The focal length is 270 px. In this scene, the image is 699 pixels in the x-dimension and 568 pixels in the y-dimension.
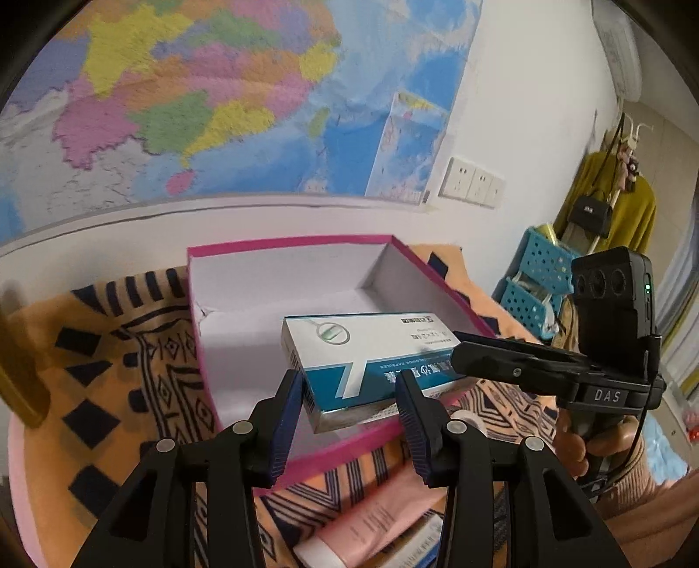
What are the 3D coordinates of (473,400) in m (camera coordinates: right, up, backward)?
(0.171, -0.131, -0.332)

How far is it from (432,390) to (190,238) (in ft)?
1.094

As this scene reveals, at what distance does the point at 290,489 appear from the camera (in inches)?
7.97

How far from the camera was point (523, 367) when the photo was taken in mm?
129

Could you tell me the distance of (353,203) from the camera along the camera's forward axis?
0.407m

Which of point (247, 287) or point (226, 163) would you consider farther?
point (247, 287)

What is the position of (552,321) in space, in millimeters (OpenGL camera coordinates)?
(832, -64, -880)

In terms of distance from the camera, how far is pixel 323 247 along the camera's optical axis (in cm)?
35.3

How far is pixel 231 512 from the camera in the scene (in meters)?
0.043

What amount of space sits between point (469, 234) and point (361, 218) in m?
0.349

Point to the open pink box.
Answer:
[350,450]

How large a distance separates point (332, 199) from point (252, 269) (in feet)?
0.535

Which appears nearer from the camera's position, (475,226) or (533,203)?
(475,226)

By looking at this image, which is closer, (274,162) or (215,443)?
(215,443)

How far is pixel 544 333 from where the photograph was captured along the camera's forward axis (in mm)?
838

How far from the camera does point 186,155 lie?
0.770 feet

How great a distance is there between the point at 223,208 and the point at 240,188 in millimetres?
34

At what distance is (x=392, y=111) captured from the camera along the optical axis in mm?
324
